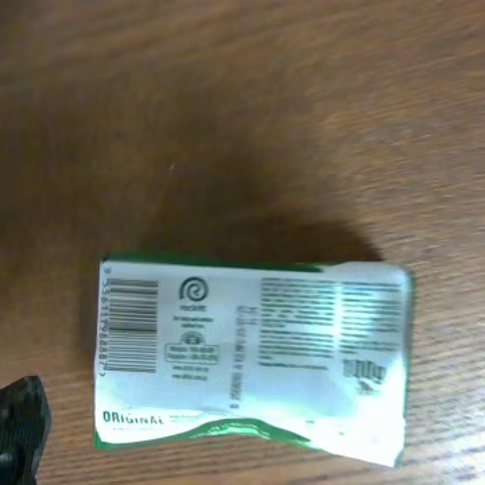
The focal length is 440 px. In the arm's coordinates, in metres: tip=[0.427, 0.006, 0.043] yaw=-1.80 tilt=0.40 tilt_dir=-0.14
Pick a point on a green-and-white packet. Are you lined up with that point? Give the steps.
Green-and-white packet: at (255, 356)
Spot straight below the gripper: (260, 367)
Gap right in the image ≈ -0.002 m
Gap up in the image ≈ 0.003 m
Image right, in the arm's axes = (cos(yaw), sin(yaw)) = (cos(-1.80), sin(-1.80)) = (-0.227, -0.974)
Image up, in the arm's axes = (-sin(yaw), cos(yaw)) = (0.974, -0.227)
Move = gap right * image right + gap up * image up = -0.002 * (-0.227, -0.974) + 0.003 * (0.974, -0.227) = (0.003, 0.001) m
Target = tip + move = (0.427, 0.006) + (0.003, 0.001) = (0.430, 0.007) m
Distance to move = sqrt(0.003^2 + 0.001^2) = 0.003 m
Lined up (within 0.02 m)? 0.003 < 0.02, so yes
